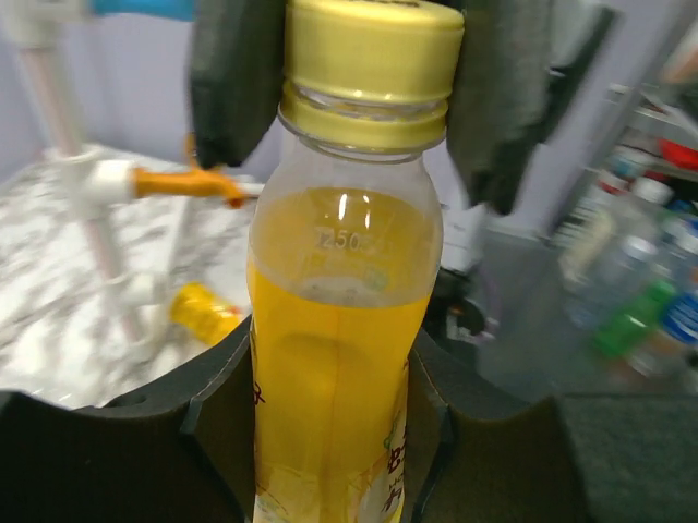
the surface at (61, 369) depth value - 54.5 centimetres.
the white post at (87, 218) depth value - 37.6 centimetres.
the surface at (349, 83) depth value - 6.7 centimetres.
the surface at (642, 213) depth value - 69.9 centimetres.
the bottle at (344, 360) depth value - 9.1 centimetres.
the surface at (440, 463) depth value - 7.1 centimetres.
